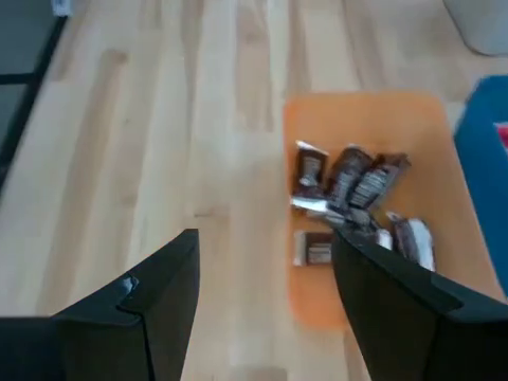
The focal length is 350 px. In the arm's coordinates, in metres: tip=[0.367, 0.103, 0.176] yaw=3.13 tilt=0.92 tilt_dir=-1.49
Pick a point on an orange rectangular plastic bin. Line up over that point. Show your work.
Orange rectangular plastic bin: pixel (313, 307)
Spot straight below the gripper: (284, 335)
Offset right in the image ≈ 0.024 m
Offset up in the image ≈ 0.020 m
Image right, in the arm's axes = (cos(yaw), sin(yaw)) = (cos(3.13), sin(3.13)) = (-1.000, 0.012)
Image up, in the arm's axes = (-sin(yaw), cos(yaw)) = (-0.012, -1.000)
Move = offset right × image right + offset up × image up = 0.024 × (-1.000, 0.012) + 0.020 × (-0.012, -1.000) = (-0.024, -0.020) m
Target = tip + move = (0.367, 0.103) + (-0.024, -0.020) = (0.343, 0.083) m
Distance to move = √((-0.024)² + (-0.020)²) = 0.031 m
Already lined up (within 0.02 m)? 0.031 ≥ 0.02, so no
